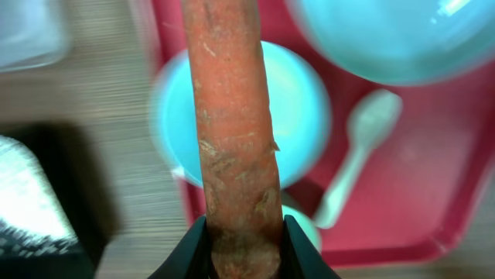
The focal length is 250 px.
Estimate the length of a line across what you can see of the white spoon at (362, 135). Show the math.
Actual size ≈ 14.4 cm
Opposite edges: (314, 215), (389, 92)
Size in the image = √((389 − 314)² + (215 − 92)²) = 144 px
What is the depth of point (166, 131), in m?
0.193
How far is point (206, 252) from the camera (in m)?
0.079
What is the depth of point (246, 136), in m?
0.069
